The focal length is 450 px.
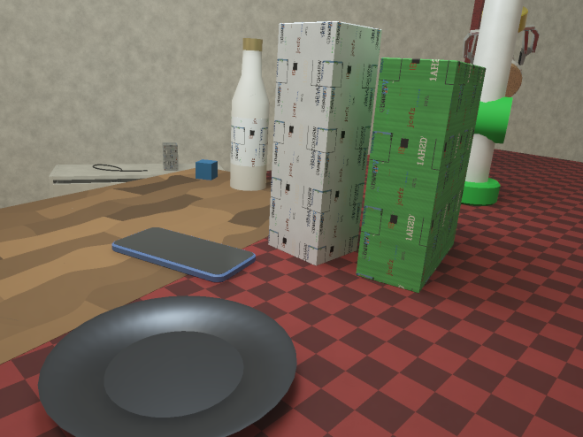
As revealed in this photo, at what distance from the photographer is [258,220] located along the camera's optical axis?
1.928ft

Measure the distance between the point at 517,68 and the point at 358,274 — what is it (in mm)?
683

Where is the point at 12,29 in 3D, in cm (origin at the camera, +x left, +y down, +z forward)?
(149.5, -101.3, 239.4)

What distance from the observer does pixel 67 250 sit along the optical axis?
1.506 ft

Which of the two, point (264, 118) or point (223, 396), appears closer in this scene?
point (223, 396)

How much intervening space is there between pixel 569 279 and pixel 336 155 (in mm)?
276

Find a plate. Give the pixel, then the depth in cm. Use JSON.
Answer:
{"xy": [167, 371], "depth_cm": 28.4}

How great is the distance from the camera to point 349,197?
0.47 m

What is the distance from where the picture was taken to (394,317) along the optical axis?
0.37m

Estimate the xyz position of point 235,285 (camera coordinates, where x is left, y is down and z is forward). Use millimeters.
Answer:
(51, 61, 410)

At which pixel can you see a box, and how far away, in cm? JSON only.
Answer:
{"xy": [417, 167], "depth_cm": 39.0}

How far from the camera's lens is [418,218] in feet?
1.31

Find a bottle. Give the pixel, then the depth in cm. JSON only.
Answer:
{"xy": [249, 122], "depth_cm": 69.4}

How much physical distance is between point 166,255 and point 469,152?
34.5 cm

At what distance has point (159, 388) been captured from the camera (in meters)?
0.27

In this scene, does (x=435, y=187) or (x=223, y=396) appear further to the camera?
(x=435, y=187)

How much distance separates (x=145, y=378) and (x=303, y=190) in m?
0.24

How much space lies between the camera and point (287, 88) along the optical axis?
17.52 inches

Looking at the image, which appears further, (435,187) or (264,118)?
(264,118)

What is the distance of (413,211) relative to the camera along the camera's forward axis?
0.40 metres
